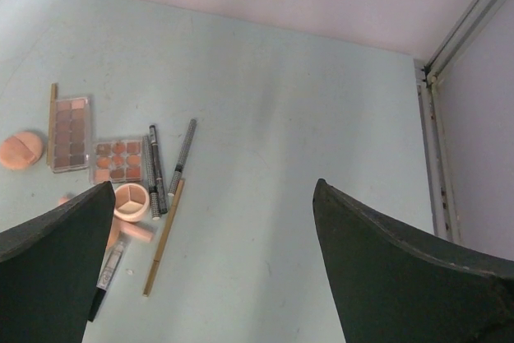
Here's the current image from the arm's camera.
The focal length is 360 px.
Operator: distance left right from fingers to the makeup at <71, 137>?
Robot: The off-center distance of the makeup at <71, 137> from the gripper centerline is 20.6 cm to the left.
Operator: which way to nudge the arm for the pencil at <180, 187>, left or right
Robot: Aligning the TCP with the pencil at <180, 187> requires a shift to the left.
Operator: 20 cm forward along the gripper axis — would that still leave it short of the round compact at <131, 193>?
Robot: No
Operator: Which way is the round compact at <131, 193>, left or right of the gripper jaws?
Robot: Compared with the jaws, the round compact at <131, 193> is off to the left.
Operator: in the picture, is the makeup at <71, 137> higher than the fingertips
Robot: Yes.
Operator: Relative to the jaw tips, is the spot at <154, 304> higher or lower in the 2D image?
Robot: In the 2D image, the spot at <154, 304> appears lower than the jaw tips.
